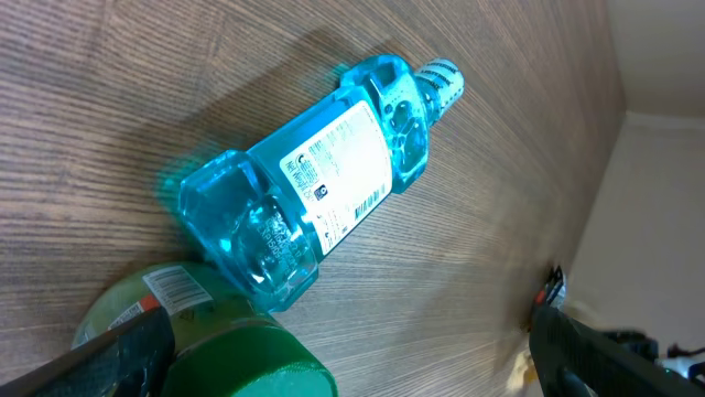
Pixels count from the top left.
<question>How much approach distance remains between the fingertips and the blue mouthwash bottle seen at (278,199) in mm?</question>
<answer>62 millimetres</answer>
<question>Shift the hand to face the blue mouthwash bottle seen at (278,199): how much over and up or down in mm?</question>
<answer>30 millimetres to the left / 7 millimetres up</answer>
